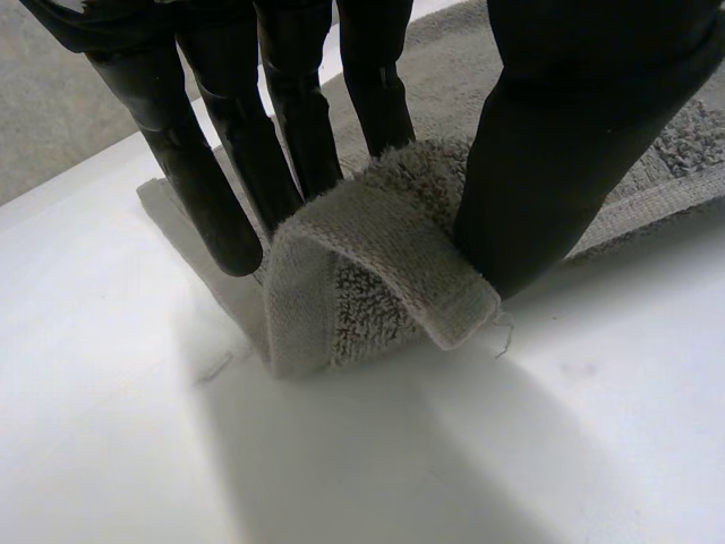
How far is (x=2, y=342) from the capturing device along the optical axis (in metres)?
0.262

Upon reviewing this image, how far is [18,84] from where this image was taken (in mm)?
546

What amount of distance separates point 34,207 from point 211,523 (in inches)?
19.61

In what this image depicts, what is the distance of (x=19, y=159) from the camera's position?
575 millimetres

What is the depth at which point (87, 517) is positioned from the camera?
0.489ft

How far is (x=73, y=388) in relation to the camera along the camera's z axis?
0.659 ft

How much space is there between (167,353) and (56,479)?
5.9 centimetres

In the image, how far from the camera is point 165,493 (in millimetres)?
149

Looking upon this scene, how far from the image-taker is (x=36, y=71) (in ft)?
1.807

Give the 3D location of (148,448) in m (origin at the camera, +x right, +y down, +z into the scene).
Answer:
(-0.079, 0.063, 0.162)

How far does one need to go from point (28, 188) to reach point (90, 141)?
0.101 meters

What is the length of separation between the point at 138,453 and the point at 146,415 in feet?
0.052

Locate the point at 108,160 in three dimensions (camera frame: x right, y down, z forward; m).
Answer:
(-0.319, -0.144, 0.551)

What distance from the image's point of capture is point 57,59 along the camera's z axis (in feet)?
1.826

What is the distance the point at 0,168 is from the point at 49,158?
0.181 feet

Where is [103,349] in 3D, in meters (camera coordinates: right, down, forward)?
(-0.127, 0.036, 0.216)

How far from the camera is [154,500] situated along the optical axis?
148mm
